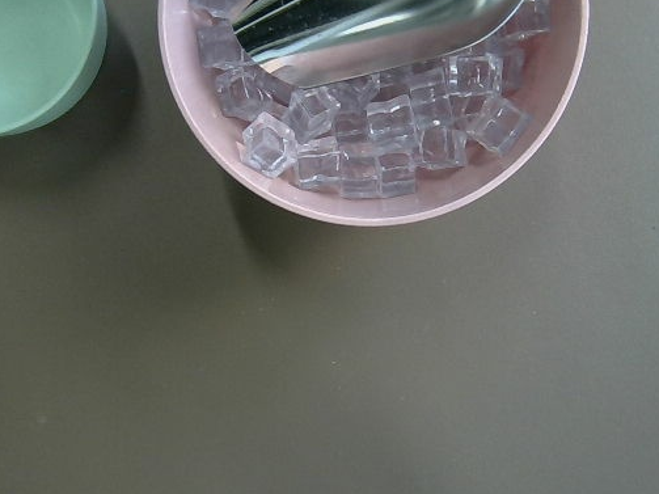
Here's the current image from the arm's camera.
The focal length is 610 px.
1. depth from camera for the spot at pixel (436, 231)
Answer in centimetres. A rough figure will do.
Approximately 37 cm.
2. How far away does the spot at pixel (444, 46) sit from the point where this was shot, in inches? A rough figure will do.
The camera is 11 in from the spot at pixel (444, 46).
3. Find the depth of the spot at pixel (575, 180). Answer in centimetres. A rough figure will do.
37 cm.
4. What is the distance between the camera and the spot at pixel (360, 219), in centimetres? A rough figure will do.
Roughly 28 cm.
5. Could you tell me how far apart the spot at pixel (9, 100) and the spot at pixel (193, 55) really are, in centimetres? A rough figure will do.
My estimate is 15 cm.
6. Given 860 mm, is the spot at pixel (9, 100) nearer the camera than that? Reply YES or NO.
YES
